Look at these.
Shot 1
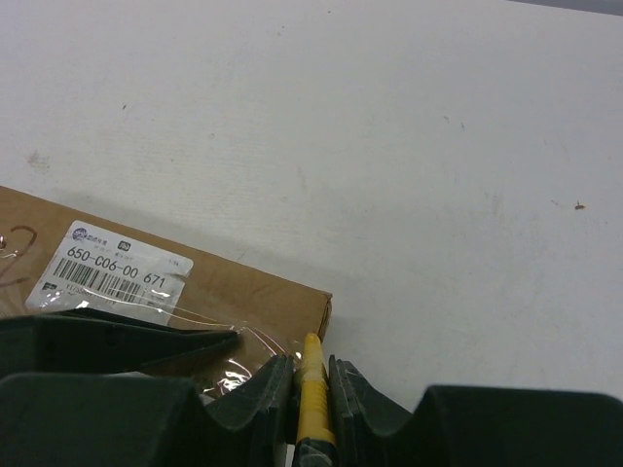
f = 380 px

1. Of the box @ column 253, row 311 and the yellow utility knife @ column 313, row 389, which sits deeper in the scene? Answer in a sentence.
The box, it's more distant.
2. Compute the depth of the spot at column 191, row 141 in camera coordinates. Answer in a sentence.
It's roughly 10.9 inches from the lens.
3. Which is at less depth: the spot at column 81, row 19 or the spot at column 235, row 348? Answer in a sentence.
That would be the spot at column 235, row 348.
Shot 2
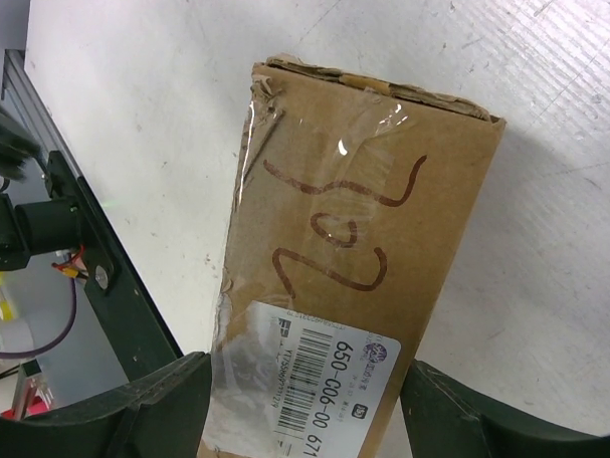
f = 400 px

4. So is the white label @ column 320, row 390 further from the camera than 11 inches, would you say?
No.
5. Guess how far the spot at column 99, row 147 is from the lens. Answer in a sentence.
It's 15.9 inches away.
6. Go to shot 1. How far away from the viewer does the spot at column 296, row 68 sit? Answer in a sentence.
It's roughly 11.5 inches from the lens.
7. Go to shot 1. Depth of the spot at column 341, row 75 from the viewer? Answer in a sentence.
It's roughly 11.6 inches from the lens.
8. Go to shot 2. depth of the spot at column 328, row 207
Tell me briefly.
About 4.3 inches from the camera.
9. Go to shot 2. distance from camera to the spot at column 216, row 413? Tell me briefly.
5.0 inches, roughly.
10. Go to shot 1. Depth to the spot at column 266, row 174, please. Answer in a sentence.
Its depth is about 11.0 inches.
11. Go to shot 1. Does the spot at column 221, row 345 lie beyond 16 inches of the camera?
No.
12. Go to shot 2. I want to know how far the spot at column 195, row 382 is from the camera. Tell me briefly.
Maybe 4.2 inches.
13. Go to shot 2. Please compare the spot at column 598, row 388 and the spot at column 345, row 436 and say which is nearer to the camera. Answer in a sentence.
The spot at column 345, row 436 is in front.
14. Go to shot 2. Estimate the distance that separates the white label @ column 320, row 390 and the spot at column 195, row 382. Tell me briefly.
Straight line: 1.4 inches.
